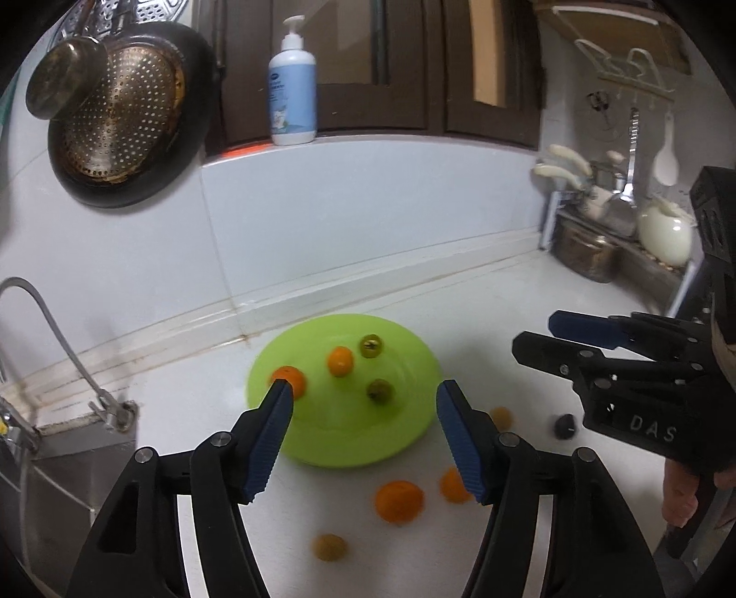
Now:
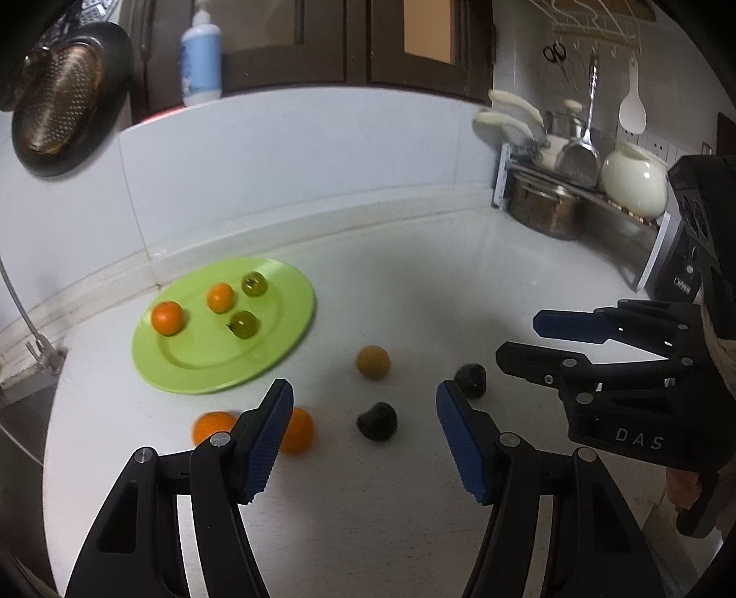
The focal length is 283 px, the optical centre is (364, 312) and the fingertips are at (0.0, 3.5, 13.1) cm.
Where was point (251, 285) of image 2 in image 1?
[372, 348]
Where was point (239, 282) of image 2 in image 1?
[355, 344]
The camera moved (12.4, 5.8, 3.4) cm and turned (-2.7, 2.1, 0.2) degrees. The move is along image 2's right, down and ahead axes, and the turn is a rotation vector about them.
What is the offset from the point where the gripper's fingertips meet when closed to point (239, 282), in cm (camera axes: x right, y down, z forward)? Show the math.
In image 1: (355, 344)
Lens distortion: too large to triangulate
Estimated depth ≈ 33.2 cm
Right of the camera ≈ -15.8 cm
Down from the camera ≈ -3.7 cm
Offset = (right, down, depth) - fingertips = (-15.8, -3.7, 33.2) - (0.0, 3.5, 13.1) = (-15.8, -7.2, 20.1) cm
Is that point where the fingertips would close? no
